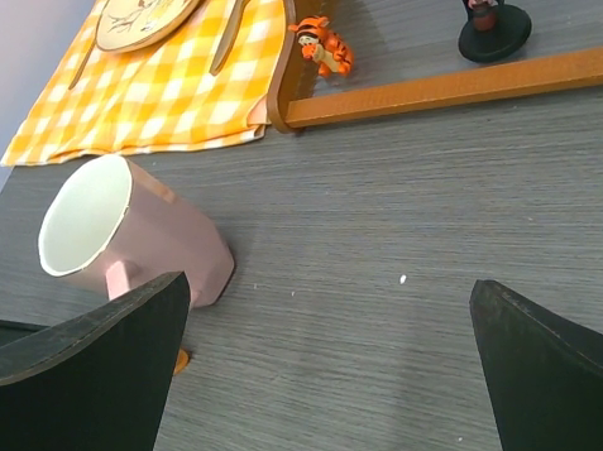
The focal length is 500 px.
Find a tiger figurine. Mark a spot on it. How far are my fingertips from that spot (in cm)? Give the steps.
Where the fingertips would meet: at (326, 294), depth ≈ 14.9 cm
Tiger figurine: at (324, 46), depth ≈ 35.6 cm
Forward = object depth − fingertip depth = 35.6 − 14.9 = 20.7 cm
Right of the fingertips ≈ -0.5 cm
Down from the fingertips ≈ -15.4 cm
Distance = √(forward² + right² + down²) = √(20.7² + (-0.5)² + (-15.4)²) = 25.8 cm
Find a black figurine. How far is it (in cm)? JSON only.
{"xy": [494, 32], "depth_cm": 31.7}
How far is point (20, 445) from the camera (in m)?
0.074
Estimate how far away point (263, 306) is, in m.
0.347
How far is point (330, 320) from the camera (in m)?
0.316
